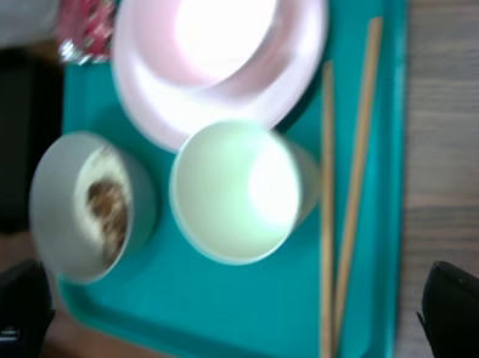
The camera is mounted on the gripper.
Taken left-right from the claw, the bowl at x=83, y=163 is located one hundred forty-two millimetres to the left.
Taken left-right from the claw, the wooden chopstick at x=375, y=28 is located ninety millimetres to the right.
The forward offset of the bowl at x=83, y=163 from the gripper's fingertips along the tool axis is two hundred fifty millimetres.
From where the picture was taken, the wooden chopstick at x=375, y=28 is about two hundred fifty-six millimetres away.
